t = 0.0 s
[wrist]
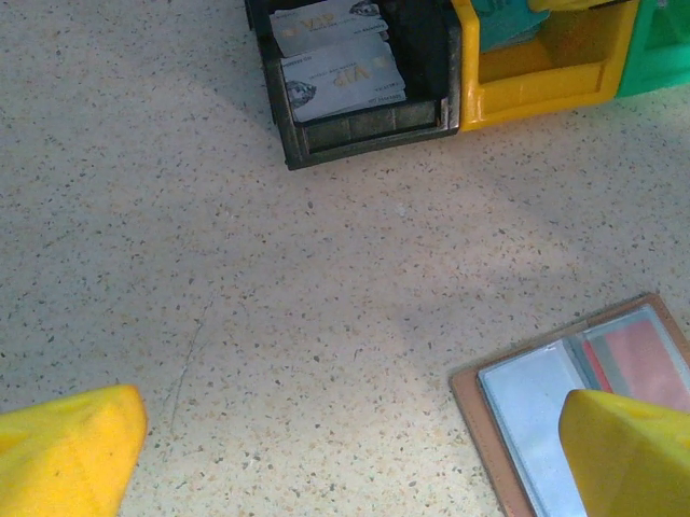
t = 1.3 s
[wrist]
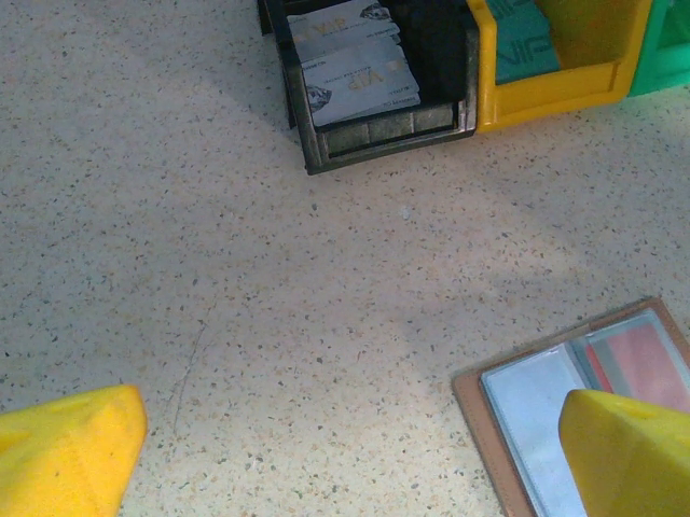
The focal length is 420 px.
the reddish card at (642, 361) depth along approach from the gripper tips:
14 cm
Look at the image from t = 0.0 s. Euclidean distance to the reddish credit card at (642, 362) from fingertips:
26 cm
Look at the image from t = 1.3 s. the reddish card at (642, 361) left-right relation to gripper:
right
